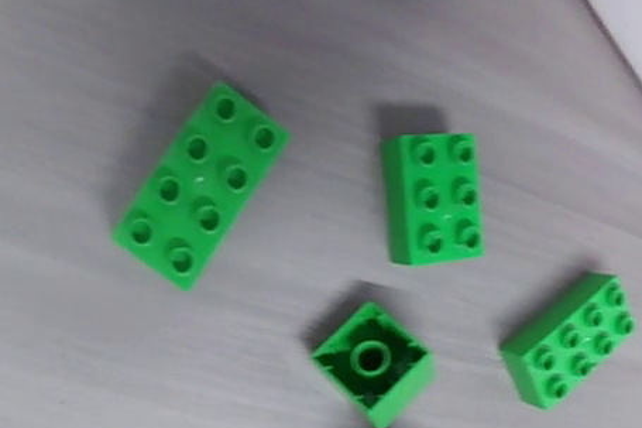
(1) Which direction, left or right from the camera's perspective, does the green brick located at <429, 167> travel if someone pushes it directly toward the green lego located at <179, 218>?
Solution: left
(2) Counting pixel columns from the left edge, does the green lego located at <179, 218> sit in a higher-numbered column than the green brick located at <429, 167>?
Solution: no
